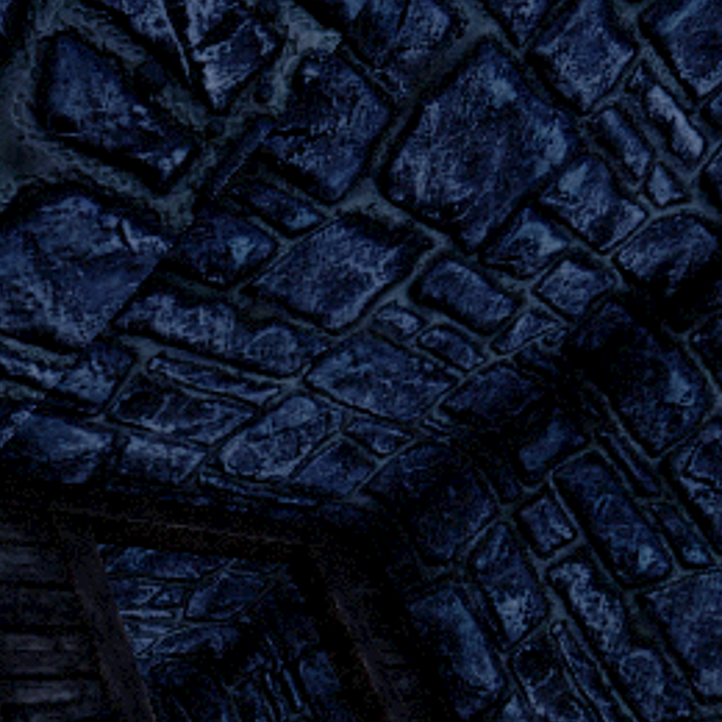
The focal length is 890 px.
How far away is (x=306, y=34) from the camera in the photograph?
2.62m

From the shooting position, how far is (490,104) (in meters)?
3.34

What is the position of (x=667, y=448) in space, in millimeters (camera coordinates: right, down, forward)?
(1579, 491, 4702)

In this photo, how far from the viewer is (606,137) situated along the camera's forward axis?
375 cm

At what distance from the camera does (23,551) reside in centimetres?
345

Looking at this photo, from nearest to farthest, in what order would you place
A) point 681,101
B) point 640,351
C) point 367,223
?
point 367,223, point 681,101, point 640,351

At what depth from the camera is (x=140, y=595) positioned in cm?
497

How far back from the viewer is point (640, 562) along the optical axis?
4609mm

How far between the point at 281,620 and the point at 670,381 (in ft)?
9.56

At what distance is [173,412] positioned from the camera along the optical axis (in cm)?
384

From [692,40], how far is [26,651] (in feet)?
10.9

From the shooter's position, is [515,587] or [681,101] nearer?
[681,101]

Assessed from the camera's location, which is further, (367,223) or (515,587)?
(515,587)

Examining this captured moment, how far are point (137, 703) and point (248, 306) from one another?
1.63 meters

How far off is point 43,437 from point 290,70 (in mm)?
1818

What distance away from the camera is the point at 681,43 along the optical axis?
3.54m

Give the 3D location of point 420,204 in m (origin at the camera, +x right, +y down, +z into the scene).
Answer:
(0.21, -0.57, 3.56)

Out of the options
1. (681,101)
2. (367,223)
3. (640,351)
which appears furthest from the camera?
(640,351)

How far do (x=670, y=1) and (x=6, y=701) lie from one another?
3.35m

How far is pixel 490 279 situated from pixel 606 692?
2231mm

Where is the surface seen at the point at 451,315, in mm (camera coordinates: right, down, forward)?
(401, -175, 4206)

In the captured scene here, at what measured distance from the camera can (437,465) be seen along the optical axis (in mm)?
5298
